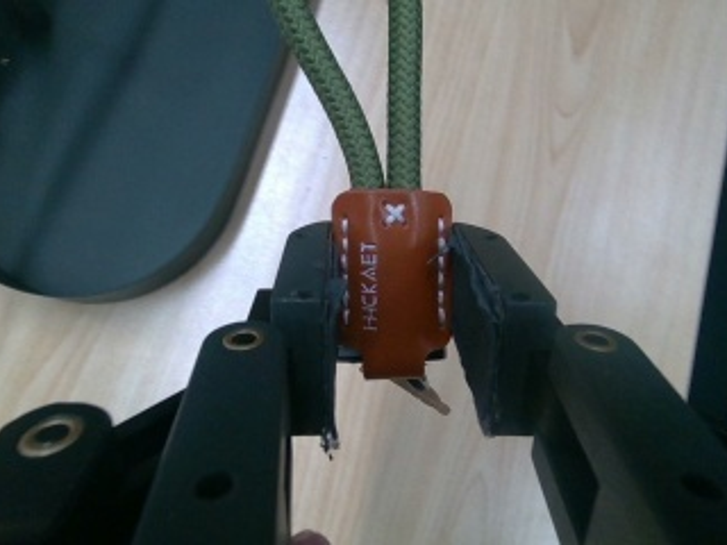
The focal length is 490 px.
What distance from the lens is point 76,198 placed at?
268 millimetres

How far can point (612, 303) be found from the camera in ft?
0.899

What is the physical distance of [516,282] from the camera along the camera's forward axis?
3.12 inches

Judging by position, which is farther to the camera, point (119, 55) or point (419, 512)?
point (119, 55)

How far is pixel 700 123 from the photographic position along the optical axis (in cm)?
29.6

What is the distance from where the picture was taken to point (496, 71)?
0.295 meters

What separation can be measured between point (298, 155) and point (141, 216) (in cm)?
9.2

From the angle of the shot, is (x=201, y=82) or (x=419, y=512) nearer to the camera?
(x=419, y=512)

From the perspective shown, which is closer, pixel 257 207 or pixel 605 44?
pixel 257 207

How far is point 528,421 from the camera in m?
0.081

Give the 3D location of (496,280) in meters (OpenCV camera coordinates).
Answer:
(0.021, 0.001, 0.079)

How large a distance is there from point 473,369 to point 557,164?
9.22 inches

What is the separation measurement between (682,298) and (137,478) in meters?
0.298

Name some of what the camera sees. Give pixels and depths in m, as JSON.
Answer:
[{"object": "key strap", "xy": [391, 282], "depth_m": 0.092}]

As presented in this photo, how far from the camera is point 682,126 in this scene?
29.5cm

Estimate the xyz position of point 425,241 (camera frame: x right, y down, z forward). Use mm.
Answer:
(12, -6, 92)

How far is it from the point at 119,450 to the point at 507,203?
25.4cm

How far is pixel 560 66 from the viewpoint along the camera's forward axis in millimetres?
298
